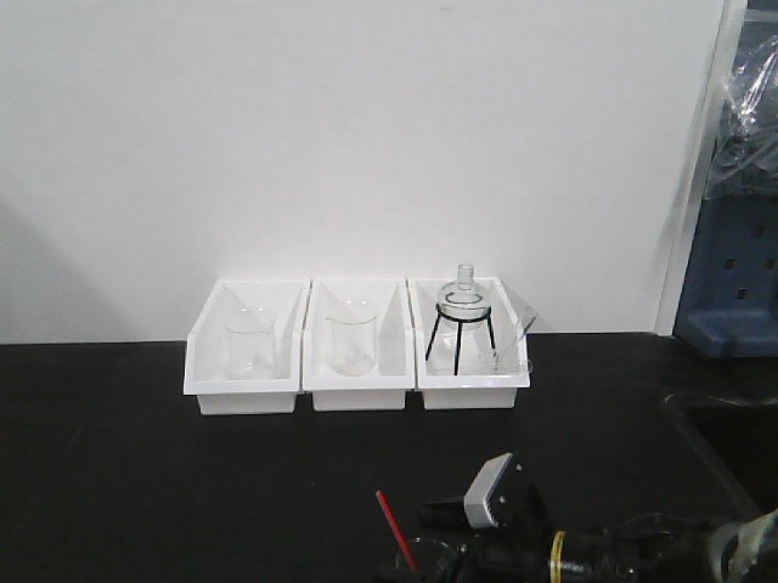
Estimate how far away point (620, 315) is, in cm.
106.0
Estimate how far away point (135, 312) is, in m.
1.02
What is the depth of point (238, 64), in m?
0.86
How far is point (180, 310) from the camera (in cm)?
101.4
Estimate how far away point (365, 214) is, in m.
0.96
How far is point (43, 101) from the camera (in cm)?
86.3
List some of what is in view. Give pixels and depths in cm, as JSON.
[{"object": "clear plastic bag", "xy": [745, 163], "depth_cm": 85.3}, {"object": "black wire tripod stand", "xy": [458, 333], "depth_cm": 102.0}, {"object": "blue plastic rack", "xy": [727, 309], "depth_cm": 101.6}, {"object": "small glass tube", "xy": [520, 334], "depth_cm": 83.7}, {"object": "round glass flask", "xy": [466, 298], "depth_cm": 89.3}]
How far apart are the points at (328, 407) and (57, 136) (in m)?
0.57
